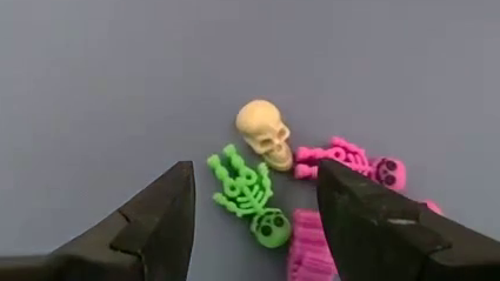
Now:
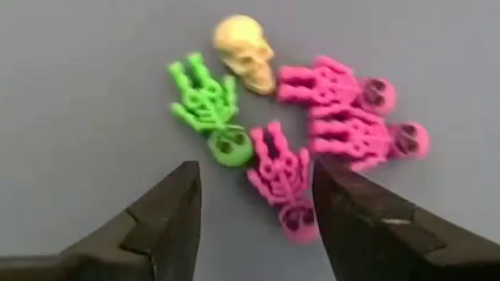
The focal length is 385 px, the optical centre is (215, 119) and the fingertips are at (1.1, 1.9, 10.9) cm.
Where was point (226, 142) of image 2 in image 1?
[266, 226]
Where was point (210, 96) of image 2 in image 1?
[247, 184]
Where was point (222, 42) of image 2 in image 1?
[246, 126]
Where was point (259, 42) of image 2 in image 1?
[278, 125]
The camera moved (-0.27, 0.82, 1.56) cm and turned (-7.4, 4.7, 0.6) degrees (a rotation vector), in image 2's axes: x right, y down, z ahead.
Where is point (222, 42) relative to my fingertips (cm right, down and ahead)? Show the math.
Same point in image 1: (246, 126)
Lens distortion: small
With the camera's turn undone = (246, 126) rotated by (7.4, -4.7, -0.6) degrees = (214, 76)
Disparity in y = 76 - 42 = 34 px
Pixels from centre = 76 - 119 = -43 px
Depth = (focal length * move down - pixels from centre * move ahead) / disparity = (385 * 0.82 - (-43) * 1.56) / 34 = (315.7 - (-67.08)) / 34 = 382.78 / 34 = 11.3 cm
Right of the camera = (x - centre x) * depth / focal length = (222 - 215) * 11.3 / 385 = 0.2 cm
Down from the camera = (y - centre y) * depth / focal length = (42 - 119) * 11.3 / 385 = -2.3 cm
Offset = (right, down, depth) - fingertips = (0.2, -2.3, 11.3) - (1.1, 1.9, 10.9) = (-0.9, -4.2, 0.4) cm
Between the fingers? no
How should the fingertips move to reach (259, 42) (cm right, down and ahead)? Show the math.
Same point in image 1: (278, 125)
Lens distortion: small
With the camera's turn undone = (278, 125) rotated by (7.4, -4.7, -0.6) degrees = (246, 75)
Disparity in y = 75 - 42 = 33 px
Pixels from centre = 75 - 119 = -44 px
Depth = (focal length * move down - pixels from centre * move ahead) / disparity = (385 * 0.82 - (-44) * 1.56) / 33 = (315.7 - (-68.64)) / 33 = 384.34 / 33 = 11.6 cm
Right of the camera = (x - centre x) * depth / focal length = (259 - 215) * 11.6 / 385 = 1.3 cm
Down from the camera = (y - centre y) * depth / focal length = (42 - 119) * 11.6 / 385 = -2.3 cm
Offset = (right, down, depth) - fingertips = (1.3, -2.3, 11.6) - (1.1, 1.9, 10.9) = (0.2, -4.2, 0.7) cm
Between the fingers? no
